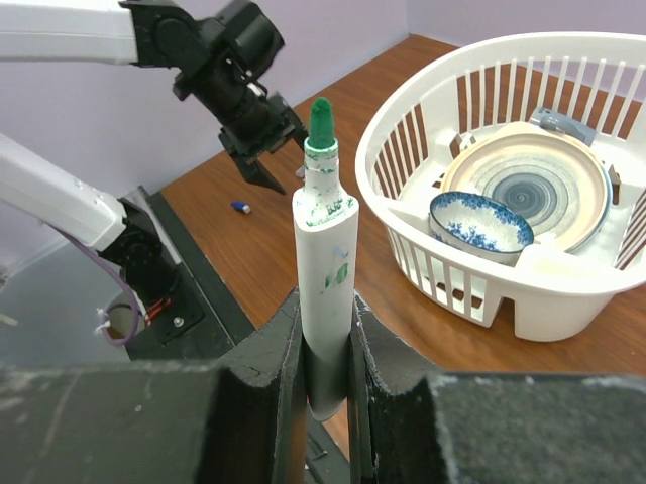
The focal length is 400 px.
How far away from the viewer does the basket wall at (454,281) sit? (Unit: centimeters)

41.6 cm

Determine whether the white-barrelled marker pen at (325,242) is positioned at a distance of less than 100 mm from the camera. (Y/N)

Y

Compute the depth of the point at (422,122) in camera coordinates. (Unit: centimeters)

62.4 cm

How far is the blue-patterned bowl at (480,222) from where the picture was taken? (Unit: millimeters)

497 mm

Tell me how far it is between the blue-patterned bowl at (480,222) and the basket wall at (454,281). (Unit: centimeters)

12.1 cm

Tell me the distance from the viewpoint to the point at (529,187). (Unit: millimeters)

517 mm

